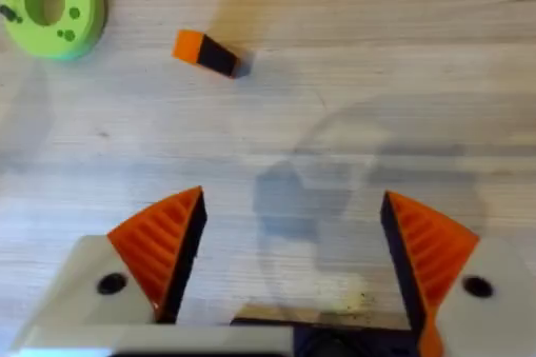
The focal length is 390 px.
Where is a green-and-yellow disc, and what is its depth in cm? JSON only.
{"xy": [63, 40], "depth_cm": 33.0}
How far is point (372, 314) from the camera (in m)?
0.35
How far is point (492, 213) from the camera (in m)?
0.32
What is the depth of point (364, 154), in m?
0.33
